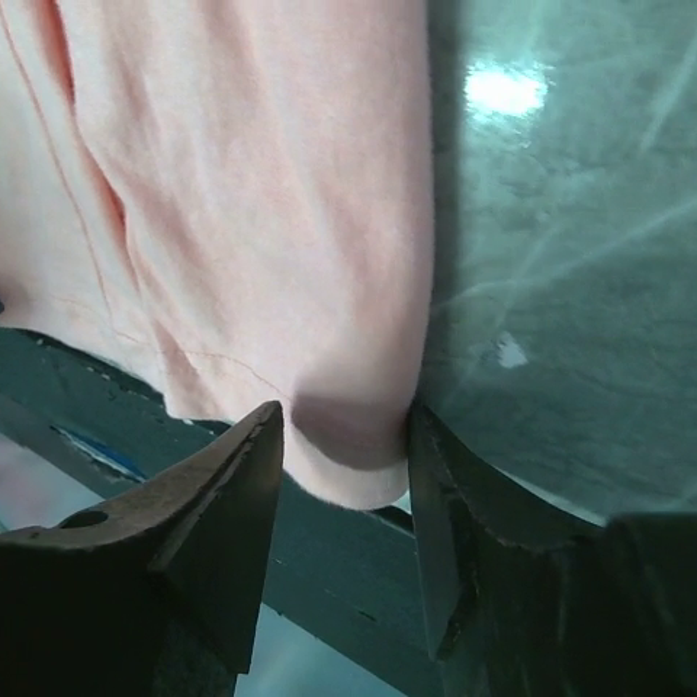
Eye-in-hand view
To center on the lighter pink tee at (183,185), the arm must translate left.
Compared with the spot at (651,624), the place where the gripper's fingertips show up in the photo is higher.
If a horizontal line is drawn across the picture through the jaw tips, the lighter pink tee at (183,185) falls above it.
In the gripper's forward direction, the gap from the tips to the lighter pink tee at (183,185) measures 35 millimetres.
